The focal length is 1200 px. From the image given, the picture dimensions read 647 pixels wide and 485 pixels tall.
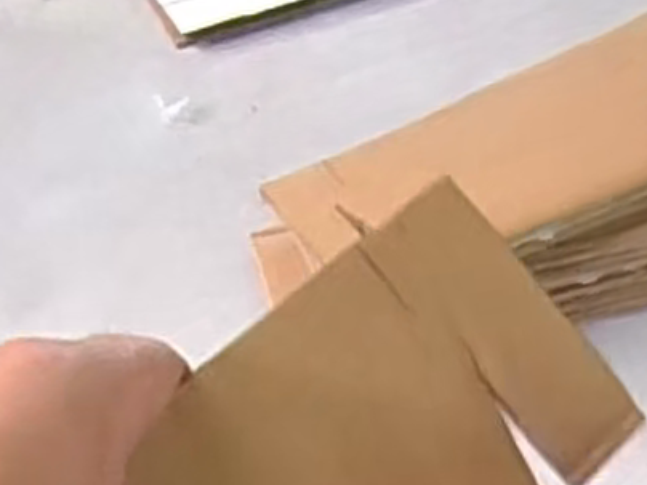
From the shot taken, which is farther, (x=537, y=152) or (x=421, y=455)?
(x=537, y=152)

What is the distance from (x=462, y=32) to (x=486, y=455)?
0.37 meters

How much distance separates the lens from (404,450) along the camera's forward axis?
253 mm

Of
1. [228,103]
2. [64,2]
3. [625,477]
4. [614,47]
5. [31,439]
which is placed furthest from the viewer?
[64,2]

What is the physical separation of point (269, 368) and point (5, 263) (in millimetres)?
267

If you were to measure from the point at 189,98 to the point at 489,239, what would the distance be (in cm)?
30.5

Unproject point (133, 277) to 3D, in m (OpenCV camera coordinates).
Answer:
(-0.076, 0.014, 0.483)

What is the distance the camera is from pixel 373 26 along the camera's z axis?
0.60 m

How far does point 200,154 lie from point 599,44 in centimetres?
17.9

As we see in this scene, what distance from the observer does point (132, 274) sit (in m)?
0.48

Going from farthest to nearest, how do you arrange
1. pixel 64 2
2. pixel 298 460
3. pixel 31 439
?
pixel 64 2 → pixel 298 460 → pixel 31 439

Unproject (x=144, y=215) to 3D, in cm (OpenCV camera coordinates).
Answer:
(-7.5, -1.1, 50.6)

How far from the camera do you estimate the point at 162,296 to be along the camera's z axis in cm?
47.6

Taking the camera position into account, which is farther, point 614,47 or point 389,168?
point 614,47

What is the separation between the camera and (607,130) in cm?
46.0

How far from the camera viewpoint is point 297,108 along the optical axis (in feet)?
1.82

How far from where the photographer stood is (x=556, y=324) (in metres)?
0.28

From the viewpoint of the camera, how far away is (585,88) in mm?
480

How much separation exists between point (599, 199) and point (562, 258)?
1.04 inches

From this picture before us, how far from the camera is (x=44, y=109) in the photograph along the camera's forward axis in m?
0.56

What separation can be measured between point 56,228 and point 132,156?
52 mm

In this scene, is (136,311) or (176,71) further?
(176,71)

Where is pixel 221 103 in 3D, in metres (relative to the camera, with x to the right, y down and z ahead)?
(-0.047, -0.064, 0.557)
